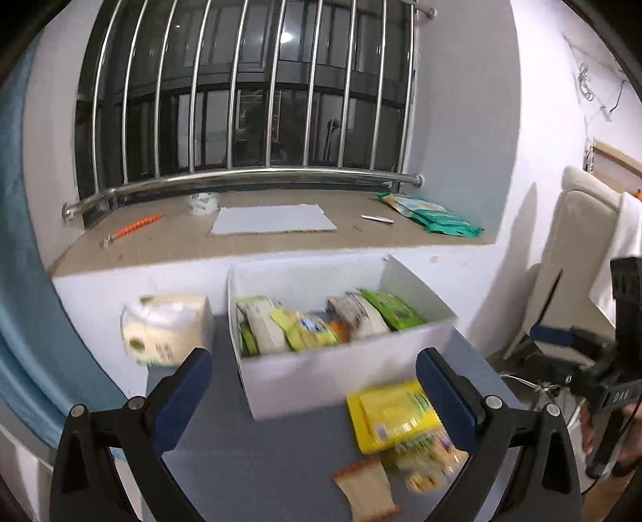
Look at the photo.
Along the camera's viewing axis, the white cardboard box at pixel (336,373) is 264 mm out.
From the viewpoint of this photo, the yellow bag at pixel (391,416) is 257 mm away.
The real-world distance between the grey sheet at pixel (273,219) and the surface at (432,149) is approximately 710 mm.
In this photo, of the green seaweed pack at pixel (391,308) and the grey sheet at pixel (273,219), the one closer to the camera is the green seaweed pack.
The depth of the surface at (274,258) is 408 mm.
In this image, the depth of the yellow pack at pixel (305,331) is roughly 321 mm.
